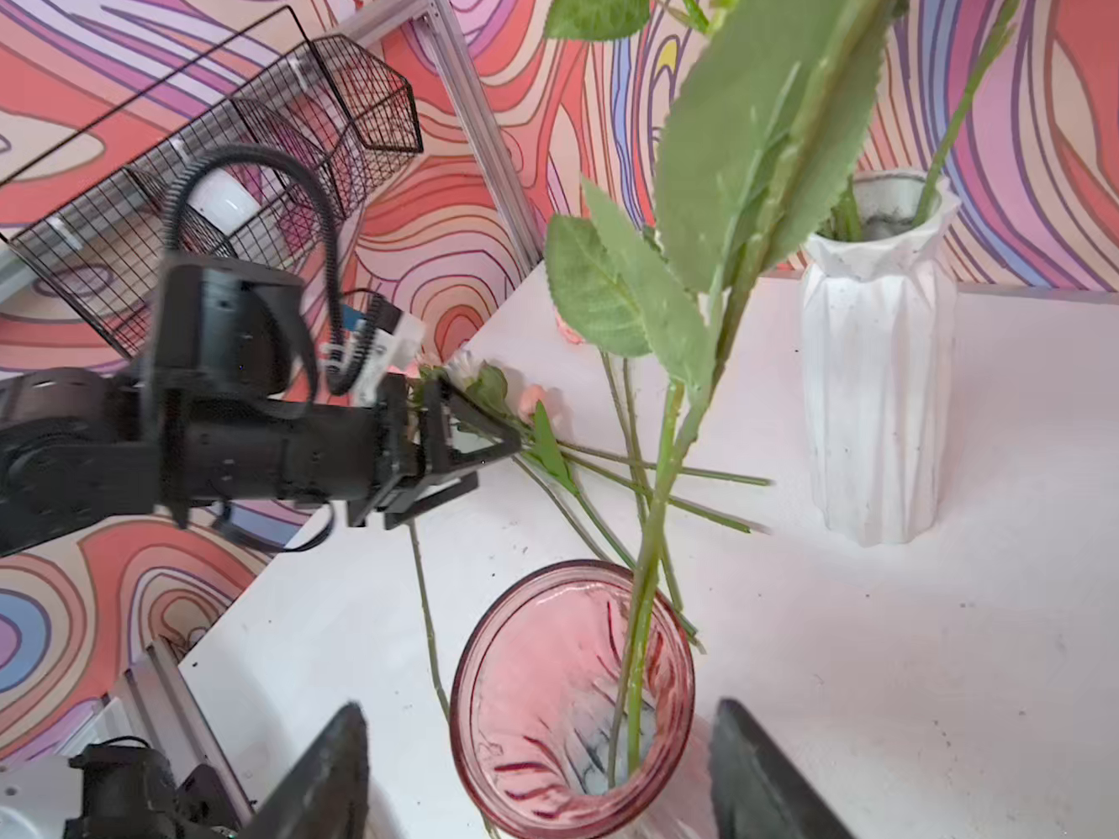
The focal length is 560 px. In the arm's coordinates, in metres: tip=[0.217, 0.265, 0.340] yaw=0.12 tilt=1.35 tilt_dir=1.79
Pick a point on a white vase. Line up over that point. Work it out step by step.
White vase: at (878, 287)
Where the gripper would land: below the picture
Error right in the picture ≈ 0.152 m
Error up in the picture ≈ 0.216 m
Picture right, in the arm's axes = (cos(yaw), sin(yaw)) = (cos(0.12), sin(0.12)) = (0.993, 0.120)
Picture up, in the arm's axes = (-sin(yaw), cos(yaw)) = (-0.120, 0.993)
Move = error right × picture right + error up × picture up = 0.152 × (0.993, 0.120) + 0.216 × (-0.120, 0.993) = (0.125, 0.233) m
New position = tip + move = (0.217, 0.265) + (0.125, 0.233) = (0.342, 0.498) m
Distance to move = √(0.125² + 0.233²) = 0.264 m
Lined up to begin with (within 0.02 m)? 0.264 ≥ 0.02, so no
